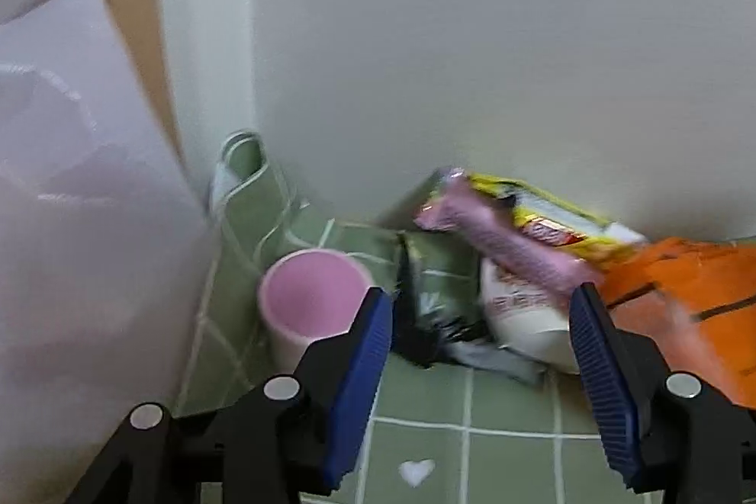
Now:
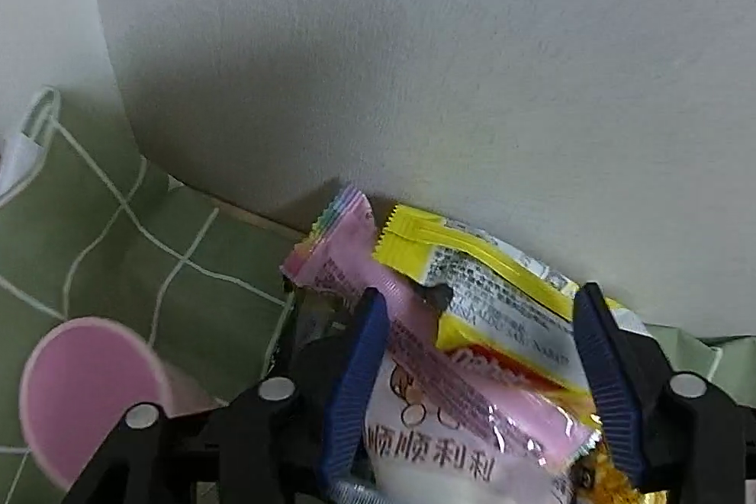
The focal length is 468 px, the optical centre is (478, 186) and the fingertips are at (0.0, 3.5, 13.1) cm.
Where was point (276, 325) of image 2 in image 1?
[394, 273]
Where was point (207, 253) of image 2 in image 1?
[333, 242]
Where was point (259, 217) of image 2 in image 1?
[359, 222]
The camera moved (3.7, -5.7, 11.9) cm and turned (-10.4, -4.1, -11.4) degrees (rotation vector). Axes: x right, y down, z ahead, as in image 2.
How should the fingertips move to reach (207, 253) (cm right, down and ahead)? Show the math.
Match in image 1: (333, 242)
Lens distortion: too large to triangulate
Depth by eye ≈ 15.6 cm
Right of the camera ≈ -10.3 cm
Down from the camera ≈ 2.5 cm
Offset = (right, down, depth) - fingertips = (-10.3, 2.5, 15.6) - (0.0, 3.5, 13.1) = (-10.3, -1.0, 2.5) cm
Would the fingertips close on that exact spot? no
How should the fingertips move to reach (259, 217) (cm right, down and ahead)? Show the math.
Match in image 1: (359, 222)
Lens distortion: too large to triangulate
Depth by eye ≈ 17.1 cm
Right of the camera ≈ -8.7 cm
Down from the camera ≈ 1.2 cm
Offset = (right, down, depth) - fingertips = (-8.7, 1.2, 17.1) - (0.0, 3.5, 13.1) = (-8.7, -2.3, 4.0) cm
Would the fingertips close on that exact spot? no
